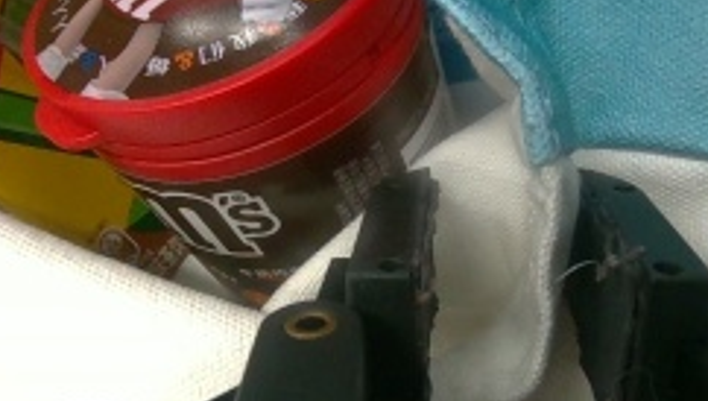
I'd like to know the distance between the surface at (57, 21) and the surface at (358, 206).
About 5.6 cm, straight-line.
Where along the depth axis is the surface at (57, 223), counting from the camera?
The camera is 14.3 cm from the surface at (57, 223).
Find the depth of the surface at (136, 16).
That's 10.0 cm.
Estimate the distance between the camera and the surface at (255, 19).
Its depth is about 9.3 cm.
